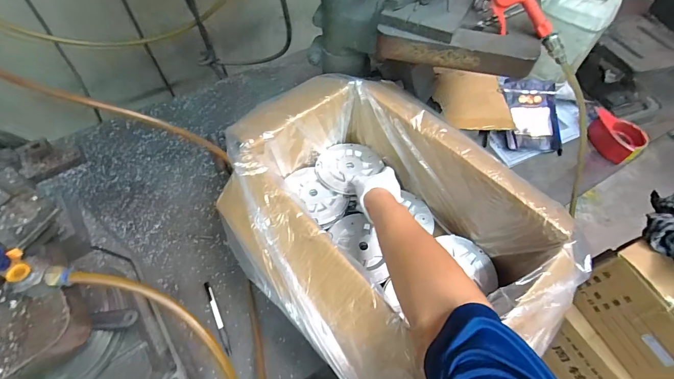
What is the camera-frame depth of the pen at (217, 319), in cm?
62.4
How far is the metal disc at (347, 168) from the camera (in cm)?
69.3
